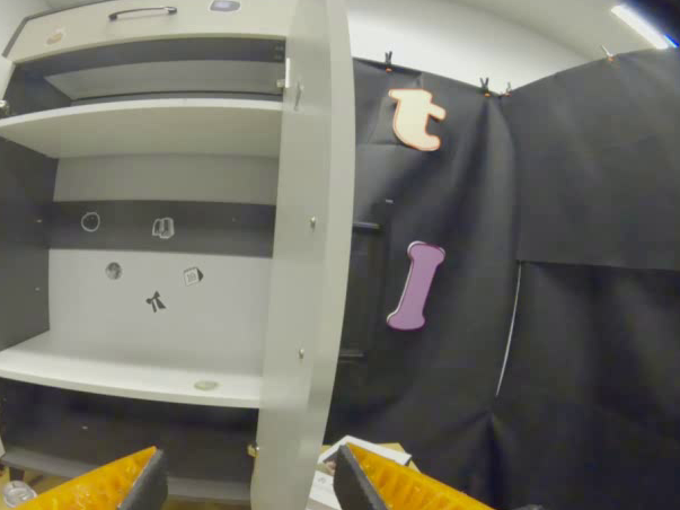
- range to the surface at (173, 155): 0.648 meters
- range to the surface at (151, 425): 0.624 meters
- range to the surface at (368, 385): 1.032 meters
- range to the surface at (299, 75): 0.342 meters
